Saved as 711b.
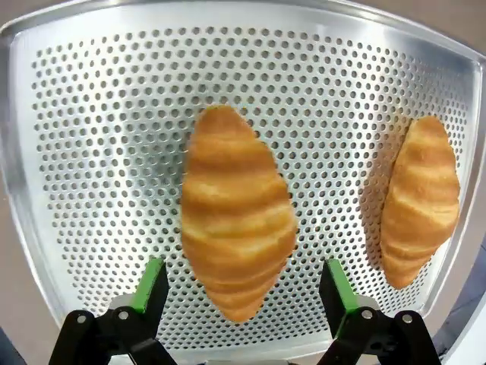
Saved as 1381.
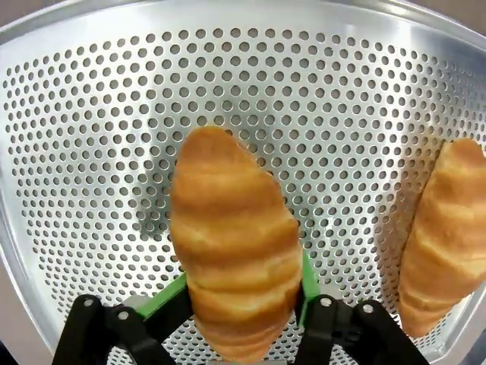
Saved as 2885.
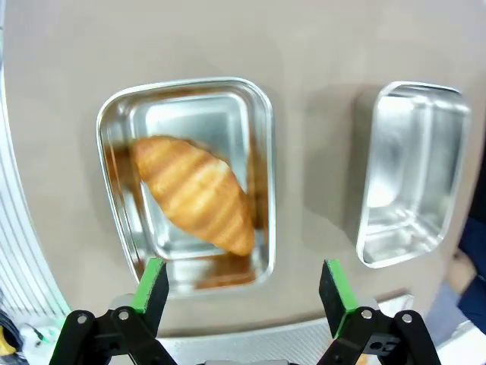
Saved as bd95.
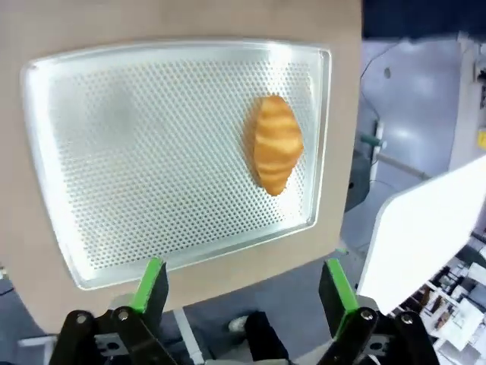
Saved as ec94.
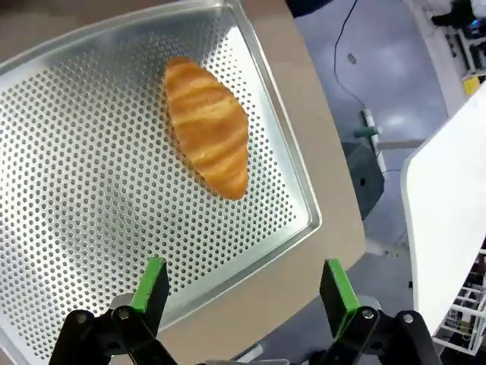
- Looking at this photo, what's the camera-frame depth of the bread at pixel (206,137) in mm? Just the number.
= 229
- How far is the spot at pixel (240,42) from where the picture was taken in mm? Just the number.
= 288
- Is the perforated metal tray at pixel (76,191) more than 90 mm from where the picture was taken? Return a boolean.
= True
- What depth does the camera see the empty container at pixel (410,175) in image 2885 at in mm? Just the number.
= 287
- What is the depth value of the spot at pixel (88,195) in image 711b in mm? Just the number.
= 163
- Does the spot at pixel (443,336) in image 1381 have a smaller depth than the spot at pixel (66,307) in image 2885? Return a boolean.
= True
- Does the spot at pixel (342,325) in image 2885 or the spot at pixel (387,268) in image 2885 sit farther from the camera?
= spot at pixel (387,268) in image 2885
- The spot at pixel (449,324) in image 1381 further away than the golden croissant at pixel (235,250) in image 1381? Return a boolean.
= True
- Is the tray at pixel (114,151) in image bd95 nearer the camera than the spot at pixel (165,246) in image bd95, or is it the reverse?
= tray at pixel (114,151) in image bd95
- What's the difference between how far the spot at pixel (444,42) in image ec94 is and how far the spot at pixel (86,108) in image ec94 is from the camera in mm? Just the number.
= 2294
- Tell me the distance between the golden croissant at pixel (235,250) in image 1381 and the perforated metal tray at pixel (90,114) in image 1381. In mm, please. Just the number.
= 100
